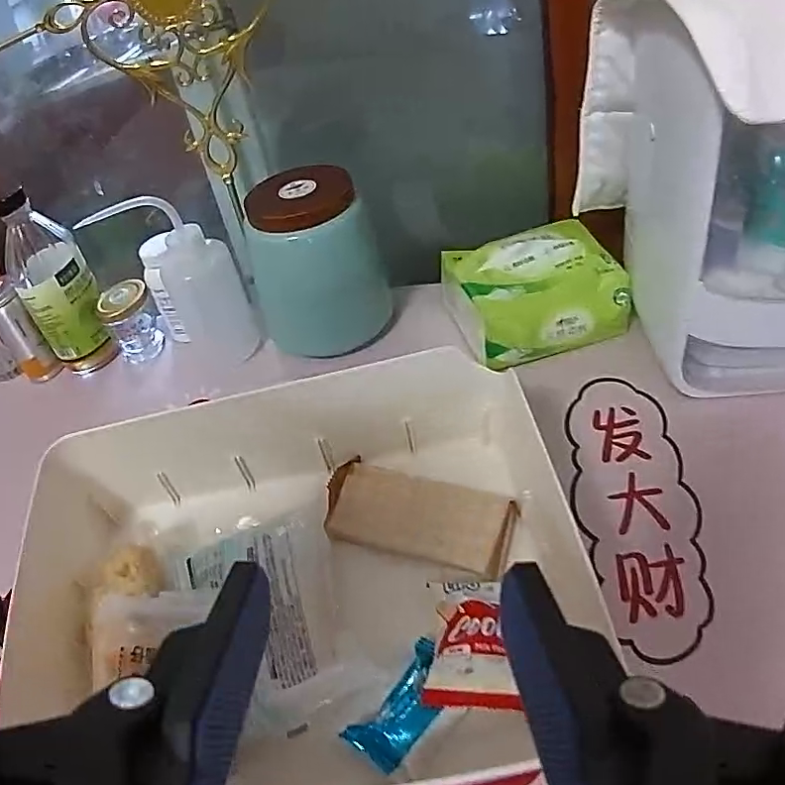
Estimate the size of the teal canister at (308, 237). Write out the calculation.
Actual size ≈ 15.6 cm
Edges: (289, 170), (341, 354)
Size in the image = √((341 − 289)² + (354 − 170)²) = 191 px
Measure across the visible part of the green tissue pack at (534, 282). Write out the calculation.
Actual size ≈ 9.8 cm
Edges: (521, 232), (554, 354)
Size in the image = √((554 − 521)² + (354 − 232)²) = 126 px
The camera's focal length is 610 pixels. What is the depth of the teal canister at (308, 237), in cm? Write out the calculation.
Depth = focal length × actual size / size in the image = 610 × 15.6 / 191 = 49.8 cm
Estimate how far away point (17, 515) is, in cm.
44.8
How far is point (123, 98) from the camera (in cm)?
44.4
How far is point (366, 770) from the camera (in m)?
0.284
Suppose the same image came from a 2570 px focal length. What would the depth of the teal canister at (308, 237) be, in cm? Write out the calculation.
Depth = focal length × actual size / size in the image = 2570 × 15.6 / 191 = 209.9 cm
